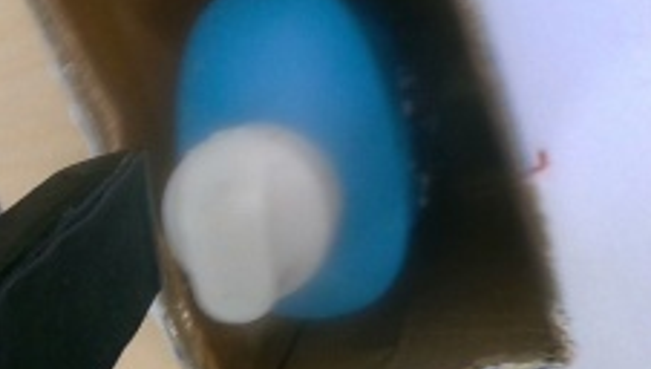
**How far from the camera would you say point (315, 341) is?
Options: 20 mm | 94 mm | 43 mm | 207 mm**
207 mm

**what is distance of point (96, 47) to the camera
Options: 88 mm | 162 mm**
162 mm

**is point (338, 269) more distant from the lens than point (375, 338)
Options: No | Yes**
No

